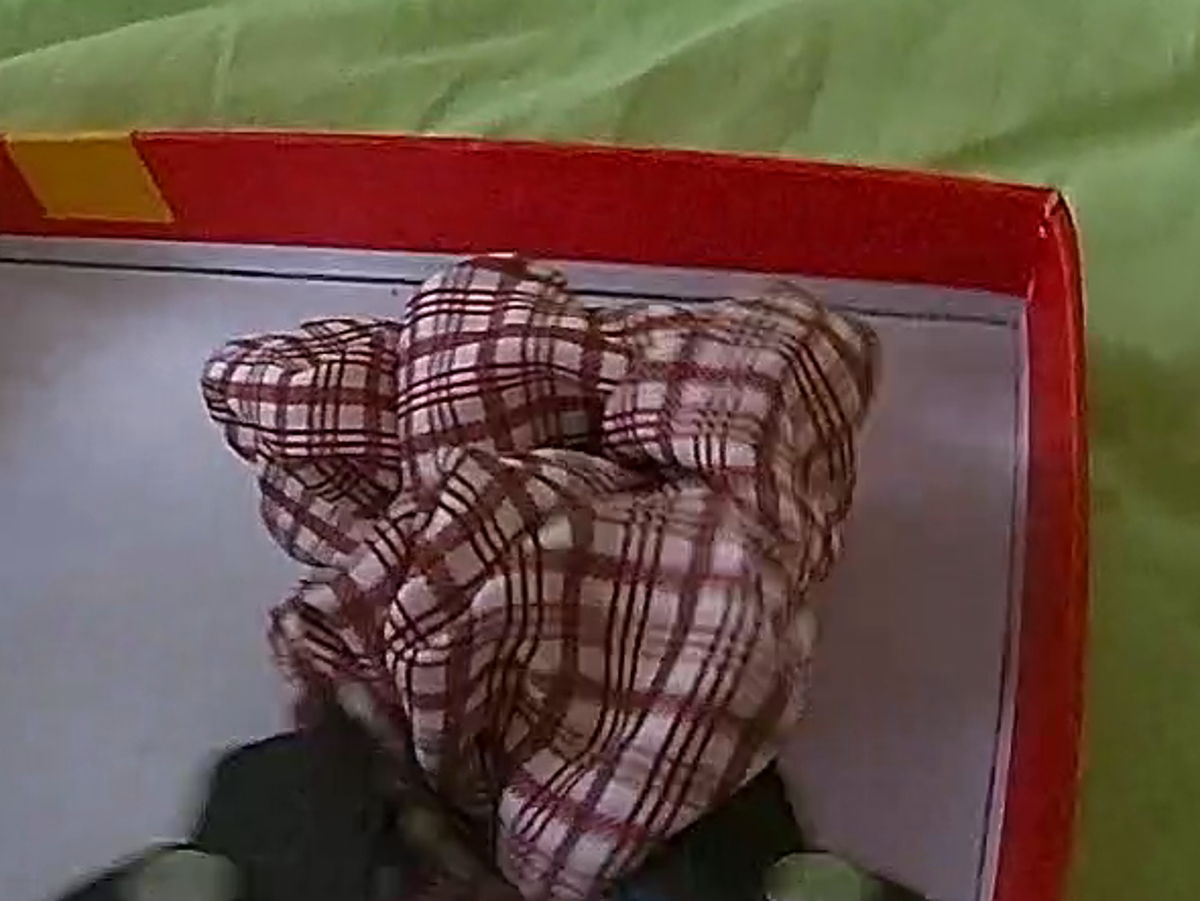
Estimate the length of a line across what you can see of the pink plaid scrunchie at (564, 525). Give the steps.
Real size: about 5.2 cm
Edges: (295, 696), (845, 515)
Apparent size = sqrt((845 - 295)^2 + (696 - 515)^2) = 579 px
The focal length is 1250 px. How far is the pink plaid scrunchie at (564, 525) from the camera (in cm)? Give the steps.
Distance = focal length * real size / apparent size = 1250 * 5.2 / 579 = 11.2 cm
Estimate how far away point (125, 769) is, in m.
0.15
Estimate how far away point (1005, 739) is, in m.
0.12
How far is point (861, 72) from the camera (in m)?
0.18
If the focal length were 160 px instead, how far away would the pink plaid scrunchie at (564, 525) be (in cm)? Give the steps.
Distance = focal length * real size / apparent size = 160 * 5.2 / 579 = 1.4 cm
